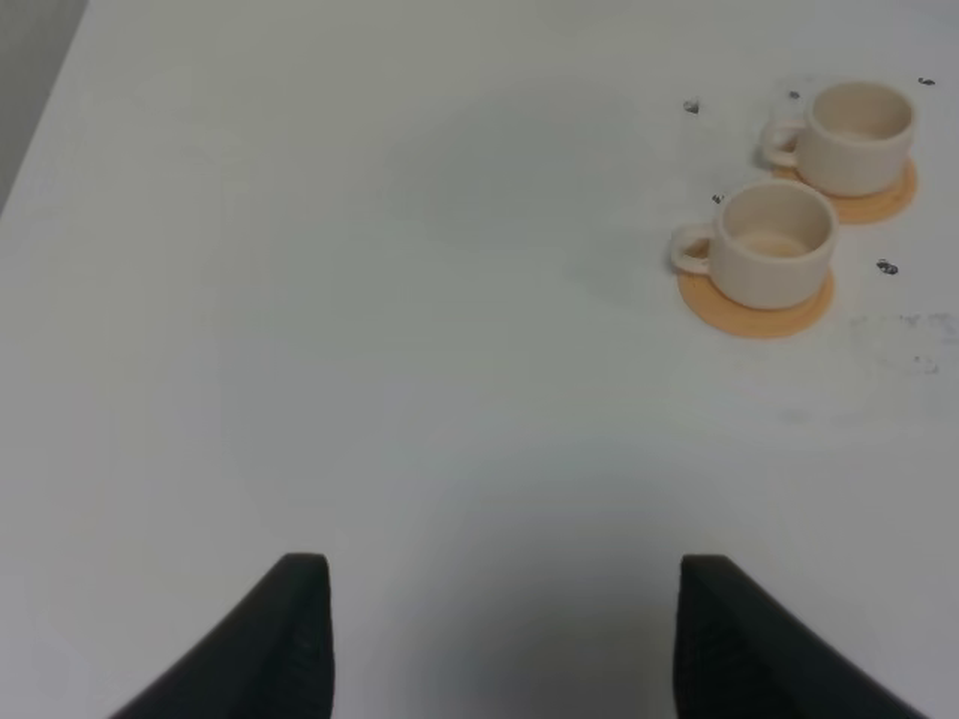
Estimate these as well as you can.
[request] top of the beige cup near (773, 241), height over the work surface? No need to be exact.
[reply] It reaches 0.04 metres.
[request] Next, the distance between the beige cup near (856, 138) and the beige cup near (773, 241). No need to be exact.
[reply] Best guess: 0.08 metres.
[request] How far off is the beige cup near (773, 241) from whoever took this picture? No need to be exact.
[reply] Roughly 0.42 metres from the viewpoint.
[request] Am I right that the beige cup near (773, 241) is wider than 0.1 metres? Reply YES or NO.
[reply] NO
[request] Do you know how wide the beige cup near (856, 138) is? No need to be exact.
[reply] It's about 0.07 metres across.
